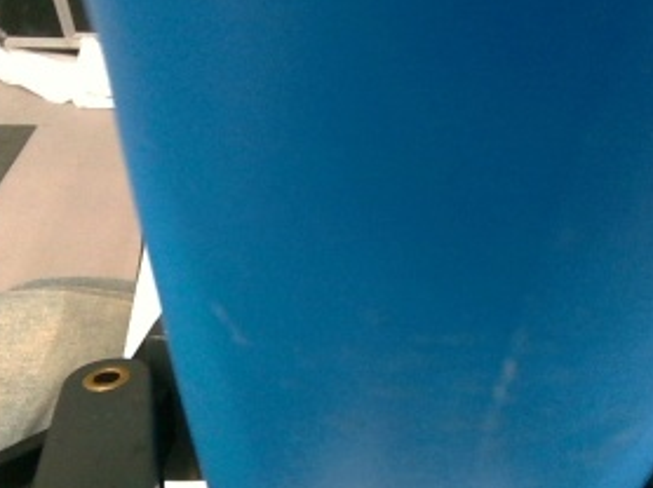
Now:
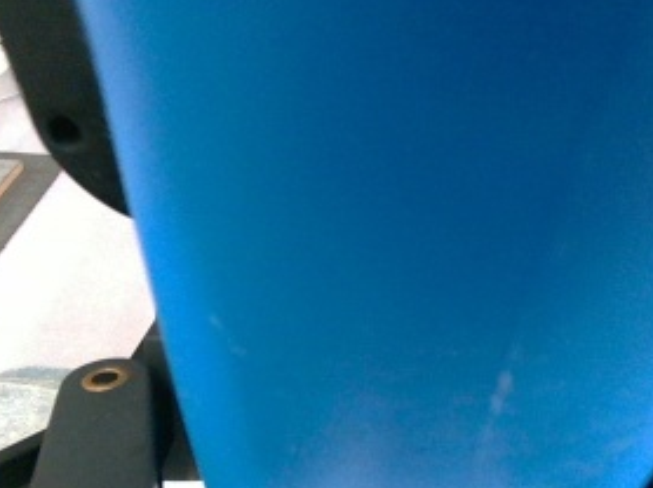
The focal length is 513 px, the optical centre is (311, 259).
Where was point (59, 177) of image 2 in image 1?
[26, 146]
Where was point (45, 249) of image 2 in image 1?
[19, 217]
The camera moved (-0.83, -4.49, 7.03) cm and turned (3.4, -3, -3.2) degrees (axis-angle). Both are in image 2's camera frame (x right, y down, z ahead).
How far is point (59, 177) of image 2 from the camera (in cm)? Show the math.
Same point in image 1: (26, 146)
Lens distortion: small
Corrected for the turn = (26, 146) rotated by (-3.4, 3, 3.2) degrees = (69, 166)
Parallax in y = 166 − 177 = -11 px
Pixels from centre = 166 − 259 = -93 px
Depth = (focal length × move down − pixels from centre × move ahead) ÷ parallax = (513 × (-4.49) − (-93) × 7.03) ÷ (-11) = (-2303.37 − (-653.79)) ÷ (-11) = -1649.58 ÷ (-11) = 150.0 cm
